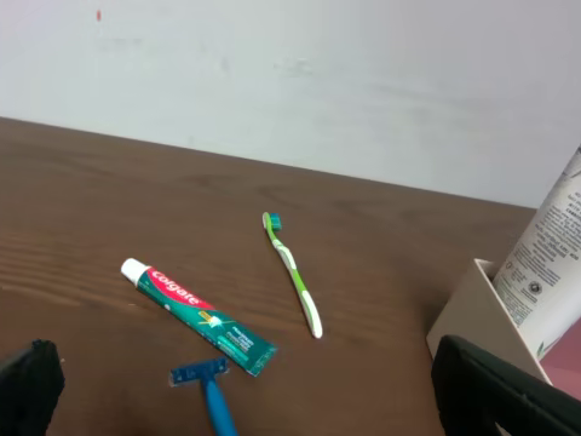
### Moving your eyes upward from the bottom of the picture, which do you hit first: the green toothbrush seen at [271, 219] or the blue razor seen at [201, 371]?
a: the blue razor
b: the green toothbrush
a

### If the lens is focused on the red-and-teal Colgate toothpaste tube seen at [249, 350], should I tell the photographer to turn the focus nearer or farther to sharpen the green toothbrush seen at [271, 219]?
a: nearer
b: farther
b

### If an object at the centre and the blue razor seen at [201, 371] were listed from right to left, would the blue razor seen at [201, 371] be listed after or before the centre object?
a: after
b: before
a

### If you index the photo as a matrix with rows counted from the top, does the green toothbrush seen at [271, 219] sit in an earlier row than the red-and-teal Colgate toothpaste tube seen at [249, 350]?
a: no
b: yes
b

